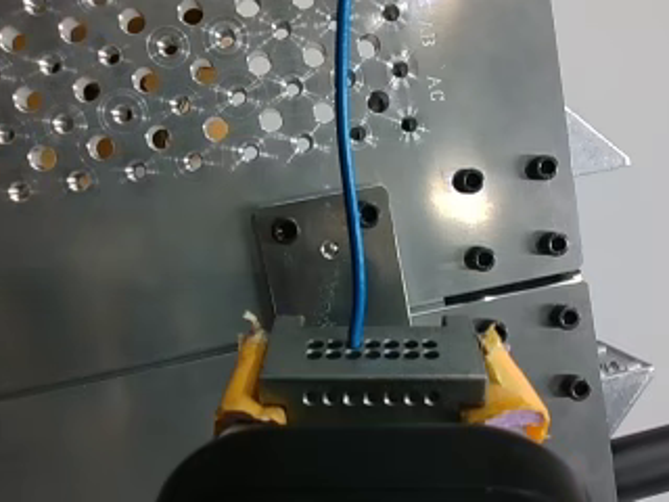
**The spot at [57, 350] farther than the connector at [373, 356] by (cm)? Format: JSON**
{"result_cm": 11.2}

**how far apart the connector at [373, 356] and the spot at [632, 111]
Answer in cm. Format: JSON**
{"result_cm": 21.8}

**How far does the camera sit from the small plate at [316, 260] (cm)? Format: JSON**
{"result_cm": 23.3}

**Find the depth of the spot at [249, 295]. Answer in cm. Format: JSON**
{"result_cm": 23.7}

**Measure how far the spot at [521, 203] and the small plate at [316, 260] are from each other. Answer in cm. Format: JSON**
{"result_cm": 8.4}

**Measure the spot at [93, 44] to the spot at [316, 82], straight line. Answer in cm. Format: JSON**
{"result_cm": 7.8}

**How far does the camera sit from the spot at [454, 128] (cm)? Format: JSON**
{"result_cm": 24.0}

